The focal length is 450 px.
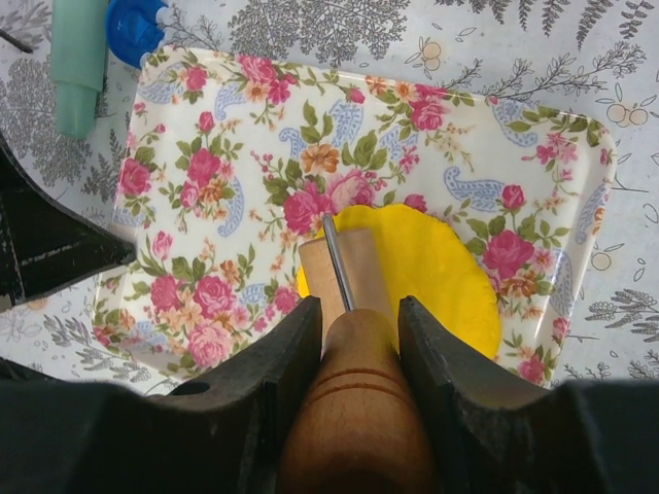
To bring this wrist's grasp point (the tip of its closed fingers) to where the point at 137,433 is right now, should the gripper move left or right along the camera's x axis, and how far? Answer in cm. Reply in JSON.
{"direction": "left", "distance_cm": 2.5}

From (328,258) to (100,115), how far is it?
0.235 m

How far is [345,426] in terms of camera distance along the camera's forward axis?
0.078 m

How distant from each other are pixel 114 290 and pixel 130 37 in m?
0.175

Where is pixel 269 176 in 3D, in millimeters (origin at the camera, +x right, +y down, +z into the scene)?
(-38, -45, 288)

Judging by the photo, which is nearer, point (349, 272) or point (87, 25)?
point (349, 272)

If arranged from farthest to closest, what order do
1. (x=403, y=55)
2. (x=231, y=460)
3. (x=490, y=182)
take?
(x=403, y=55) > (x=490, y=182) > (x=231, y=460)

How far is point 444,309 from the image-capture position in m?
0.236

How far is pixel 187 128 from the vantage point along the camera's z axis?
12.30 inches

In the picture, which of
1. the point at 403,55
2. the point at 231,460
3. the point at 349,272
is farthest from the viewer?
the point at 403,55

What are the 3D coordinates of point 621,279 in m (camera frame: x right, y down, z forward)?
(0.151, 0.017, 0.218)

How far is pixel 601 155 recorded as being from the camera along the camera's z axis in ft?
0.708

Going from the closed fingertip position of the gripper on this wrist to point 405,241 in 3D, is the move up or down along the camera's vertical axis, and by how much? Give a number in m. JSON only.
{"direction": "up", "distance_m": 0.023}

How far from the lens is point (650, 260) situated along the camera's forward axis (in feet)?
0.698

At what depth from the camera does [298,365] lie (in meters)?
0.094

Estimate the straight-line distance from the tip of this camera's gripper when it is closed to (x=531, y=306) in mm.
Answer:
129

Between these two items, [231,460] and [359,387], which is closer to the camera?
[231,460]

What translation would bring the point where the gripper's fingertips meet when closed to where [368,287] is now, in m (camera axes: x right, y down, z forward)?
(0.008, 0.000, 0.065)

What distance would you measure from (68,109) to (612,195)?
1.158 ft

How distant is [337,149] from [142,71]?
159 millimetres

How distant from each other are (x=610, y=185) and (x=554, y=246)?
40mm

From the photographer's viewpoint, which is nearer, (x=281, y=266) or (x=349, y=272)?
(x=349, y=272)

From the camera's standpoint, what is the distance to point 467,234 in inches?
9.53

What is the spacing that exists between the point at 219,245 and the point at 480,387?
9.85 inches

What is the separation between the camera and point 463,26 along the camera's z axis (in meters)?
0.247

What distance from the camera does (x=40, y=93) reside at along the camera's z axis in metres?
0.367

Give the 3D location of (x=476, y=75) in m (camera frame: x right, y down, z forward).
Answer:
(0.082, -0.096, 0.244)
